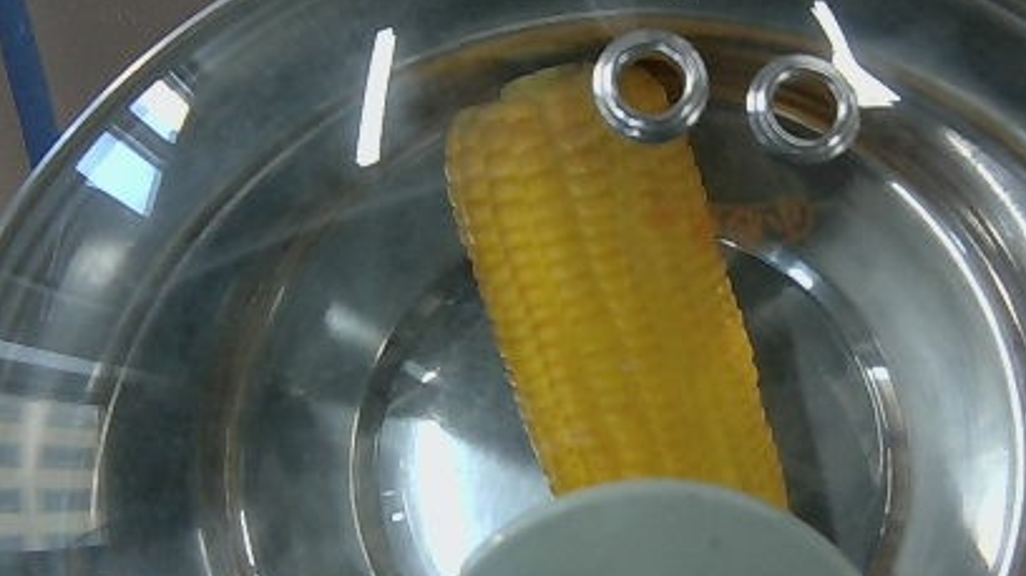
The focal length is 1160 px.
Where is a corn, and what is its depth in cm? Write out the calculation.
Position in the image: (587, 225)
Endpoints: (496, 339), (725, 271)
Span in pixels = √((725 − 496)² + (339 − 271)²) = 239 px
True span ≈ 4.9 cm
Distance = focal length × true span ÷ span in pixels = 1160 × 4.9 ÷ 239 = 23.8 cm
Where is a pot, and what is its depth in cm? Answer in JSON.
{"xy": [217, 438], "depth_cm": 23.5}
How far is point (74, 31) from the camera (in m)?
0.315
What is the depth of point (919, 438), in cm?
25.3
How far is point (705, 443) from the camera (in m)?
0.231
